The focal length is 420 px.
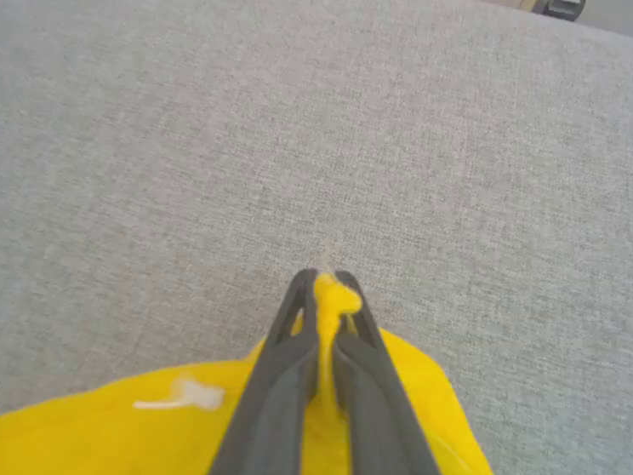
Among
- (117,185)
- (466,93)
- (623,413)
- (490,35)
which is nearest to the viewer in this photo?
(623,413)

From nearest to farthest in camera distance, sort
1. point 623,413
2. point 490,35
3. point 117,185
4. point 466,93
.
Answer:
point 623,413
point 117,185
point 466,93
point 490,35

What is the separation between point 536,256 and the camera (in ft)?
0.473

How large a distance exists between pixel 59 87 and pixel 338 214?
130 mm

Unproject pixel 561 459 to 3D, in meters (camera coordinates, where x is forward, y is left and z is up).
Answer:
(0.117, -0.070, -0.063)

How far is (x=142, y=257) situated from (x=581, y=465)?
0.147m

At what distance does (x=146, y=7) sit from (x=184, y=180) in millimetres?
105

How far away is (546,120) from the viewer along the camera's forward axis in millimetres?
173

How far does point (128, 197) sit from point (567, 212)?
15.9 cm

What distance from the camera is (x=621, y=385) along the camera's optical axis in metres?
0.126

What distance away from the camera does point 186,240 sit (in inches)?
5.60

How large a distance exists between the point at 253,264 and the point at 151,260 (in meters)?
0.034

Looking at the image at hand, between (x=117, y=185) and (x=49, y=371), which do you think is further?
(x=117, y=185)

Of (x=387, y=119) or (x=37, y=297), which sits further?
(x=387, y=119)

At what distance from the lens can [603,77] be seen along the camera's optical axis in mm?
189

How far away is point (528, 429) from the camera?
120 mm

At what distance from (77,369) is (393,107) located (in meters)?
0.147

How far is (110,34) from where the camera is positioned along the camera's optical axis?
0.188 m

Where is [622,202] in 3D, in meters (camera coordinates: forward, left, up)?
(0.156, -0.114, 0.013)

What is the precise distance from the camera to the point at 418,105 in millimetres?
174

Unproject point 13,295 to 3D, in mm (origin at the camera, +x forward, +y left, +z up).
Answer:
(133, 99, -19)

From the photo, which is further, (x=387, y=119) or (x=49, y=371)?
(x=387, y=119)

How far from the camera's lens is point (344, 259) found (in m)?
0.141
